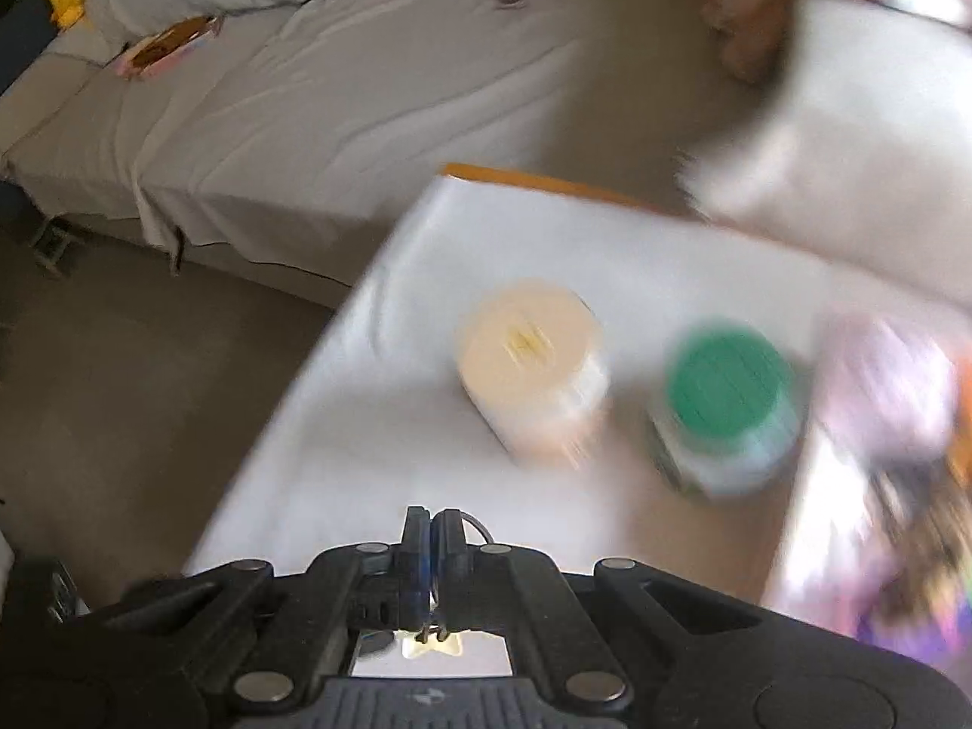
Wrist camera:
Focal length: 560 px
- table (x, y): (391, 347)
- pixel of the green-lidded jar: (728, 407)
- cream lid (x, y): (532, 365)
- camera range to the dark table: not found
